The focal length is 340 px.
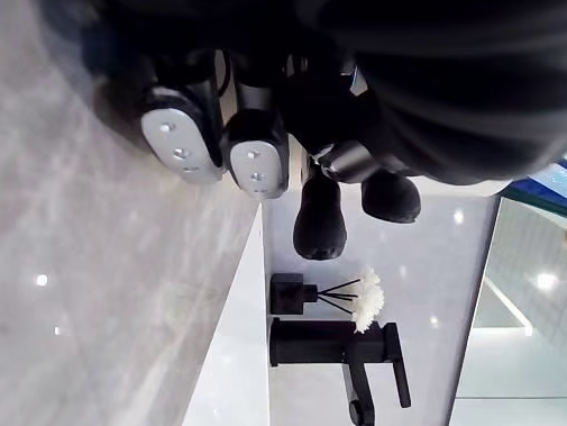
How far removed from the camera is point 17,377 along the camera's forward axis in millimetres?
70

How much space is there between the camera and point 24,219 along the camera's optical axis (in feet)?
0.21

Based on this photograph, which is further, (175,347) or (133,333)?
(175,347)

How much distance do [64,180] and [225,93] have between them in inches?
3.45

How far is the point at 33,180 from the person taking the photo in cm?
6.6

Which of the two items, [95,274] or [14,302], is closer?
[14,302]

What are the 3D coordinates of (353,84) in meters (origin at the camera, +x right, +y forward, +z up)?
(0.018, 0.086, 0.033)

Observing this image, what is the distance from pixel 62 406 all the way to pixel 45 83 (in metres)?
0.07

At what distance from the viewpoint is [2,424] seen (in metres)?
0.07

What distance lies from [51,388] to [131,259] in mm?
34

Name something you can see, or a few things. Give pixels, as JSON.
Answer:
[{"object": "white flower", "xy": [368, 301]}, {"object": "black faucet", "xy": [337, 354]}]

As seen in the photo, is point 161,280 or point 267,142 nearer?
point 267,142

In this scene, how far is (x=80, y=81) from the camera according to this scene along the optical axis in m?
0.07

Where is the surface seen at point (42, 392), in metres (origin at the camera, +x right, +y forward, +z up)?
(-0.050, 0.076, -0.038)

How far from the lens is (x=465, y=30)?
0.04 m

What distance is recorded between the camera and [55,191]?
0.234 ft

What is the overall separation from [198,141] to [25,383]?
64 mm

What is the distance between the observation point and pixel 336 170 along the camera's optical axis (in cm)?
9.8
